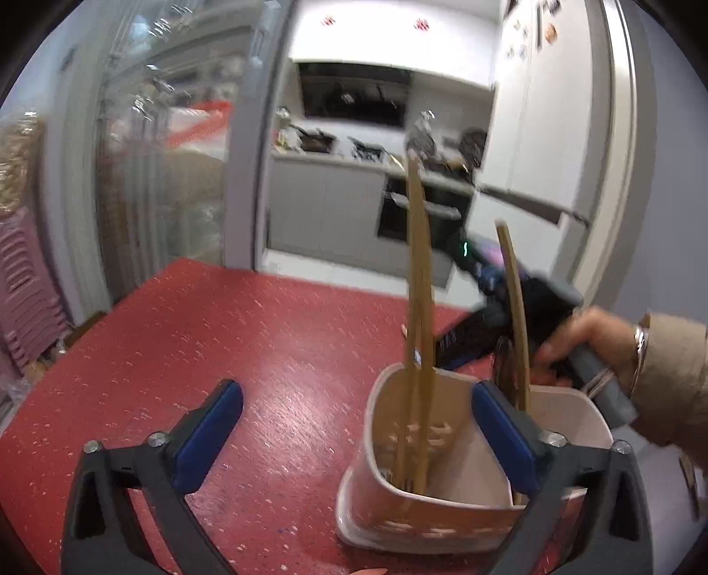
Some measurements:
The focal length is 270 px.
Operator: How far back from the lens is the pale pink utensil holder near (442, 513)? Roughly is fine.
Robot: 3in
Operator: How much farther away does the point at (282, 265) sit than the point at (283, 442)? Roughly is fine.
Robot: 66in
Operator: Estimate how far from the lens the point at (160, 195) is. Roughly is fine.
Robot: 20in
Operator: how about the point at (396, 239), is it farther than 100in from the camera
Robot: no
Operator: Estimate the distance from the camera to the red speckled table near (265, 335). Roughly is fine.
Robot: 14in
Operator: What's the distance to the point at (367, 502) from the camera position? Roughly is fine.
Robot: 4in
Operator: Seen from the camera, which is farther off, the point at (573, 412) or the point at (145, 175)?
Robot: the point at (145, 175)
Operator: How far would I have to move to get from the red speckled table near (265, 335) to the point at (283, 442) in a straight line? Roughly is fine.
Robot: 6in
